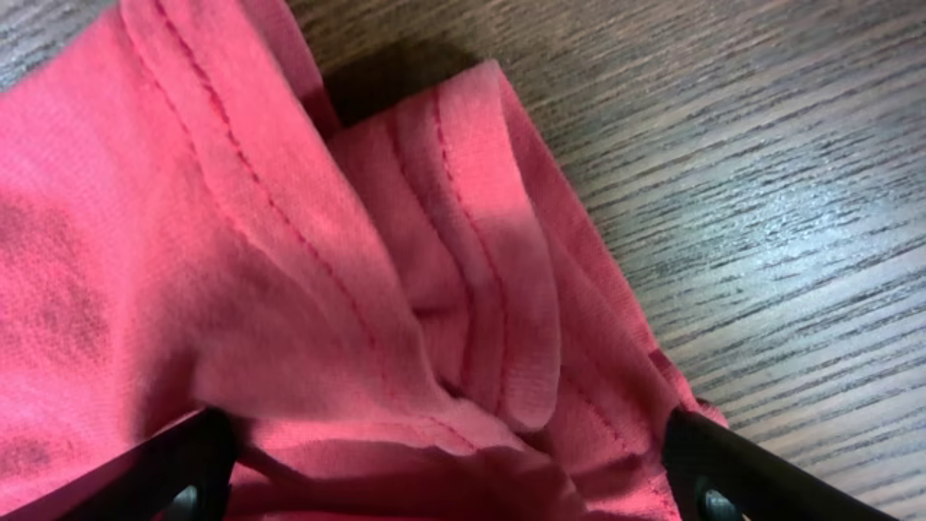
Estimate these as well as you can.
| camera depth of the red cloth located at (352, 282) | 76 mm. |
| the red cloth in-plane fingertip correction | 17 mm to the left, 36 mm up. |
